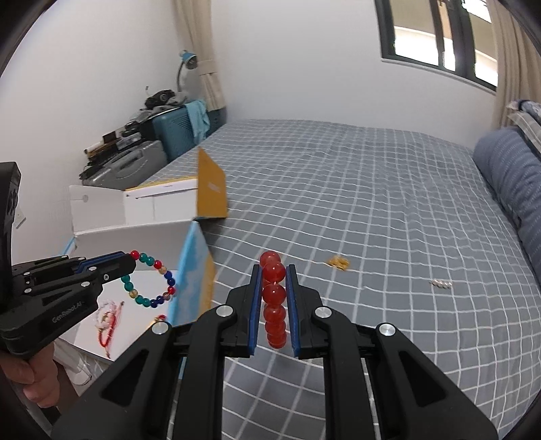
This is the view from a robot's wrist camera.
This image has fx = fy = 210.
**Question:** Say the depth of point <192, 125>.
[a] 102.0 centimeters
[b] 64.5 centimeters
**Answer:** [a]

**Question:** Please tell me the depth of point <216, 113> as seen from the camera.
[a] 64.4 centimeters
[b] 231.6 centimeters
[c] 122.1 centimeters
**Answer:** [c]

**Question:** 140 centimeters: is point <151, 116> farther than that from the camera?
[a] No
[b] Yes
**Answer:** [a]

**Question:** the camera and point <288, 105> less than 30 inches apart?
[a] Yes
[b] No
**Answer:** [b]

